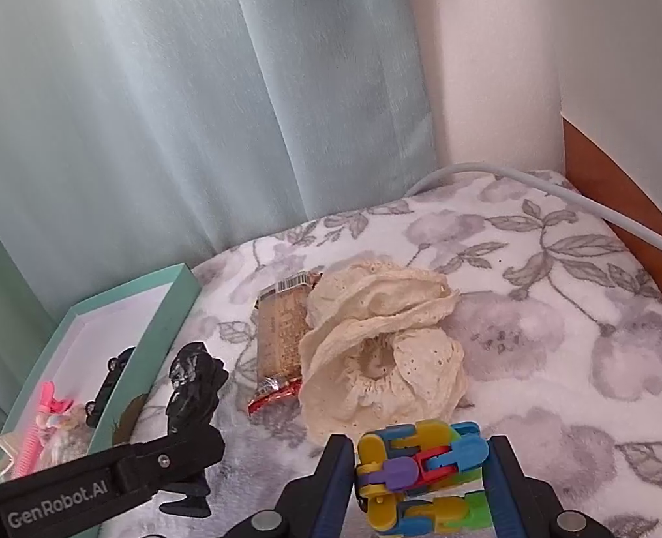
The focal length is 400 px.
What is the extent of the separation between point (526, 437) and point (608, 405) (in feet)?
0.138

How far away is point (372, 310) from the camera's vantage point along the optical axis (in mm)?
189

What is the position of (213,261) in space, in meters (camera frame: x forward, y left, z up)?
(0.394, 0.119, 0.011)

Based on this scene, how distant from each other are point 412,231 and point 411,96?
11.4cm

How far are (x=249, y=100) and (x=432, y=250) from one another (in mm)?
191

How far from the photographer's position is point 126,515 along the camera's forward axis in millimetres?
197

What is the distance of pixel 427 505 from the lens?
9.6 cm

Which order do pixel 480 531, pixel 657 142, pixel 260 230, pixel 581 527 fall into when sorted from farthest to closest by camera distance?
pixel 260 230 → pixel 657 142 → pixel 480 531 → pixel 581 527

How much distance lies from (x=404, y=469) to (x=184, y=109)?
1.048 ft

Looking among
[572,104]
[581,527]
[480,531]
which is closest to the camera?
[581,527]

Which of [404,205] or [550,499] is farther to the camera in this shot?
[404,205]

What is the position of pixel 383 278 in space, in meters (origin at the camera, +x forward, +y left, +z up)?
(0.187, -0.025, -0.004)

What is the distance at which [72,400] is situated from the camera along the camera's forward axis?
12.94 inches

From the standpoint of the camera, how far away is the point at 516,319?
201mm

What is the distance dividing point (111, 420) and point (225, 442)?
0.100 m

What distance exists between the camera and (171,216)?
0.376 m

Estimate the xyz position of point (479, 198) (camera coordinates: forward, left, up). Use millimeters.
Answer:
(312, -120, 61)

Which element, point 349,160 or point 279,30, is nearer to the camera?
point 279,30

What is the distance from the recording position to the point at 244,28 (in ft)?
0.864

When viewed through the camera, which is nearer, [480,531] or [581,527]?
[581,527]

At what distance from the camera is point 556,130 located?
0.316m

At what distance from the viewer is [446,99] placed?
32.3 cm

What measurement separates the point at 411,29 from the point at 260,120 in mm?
139
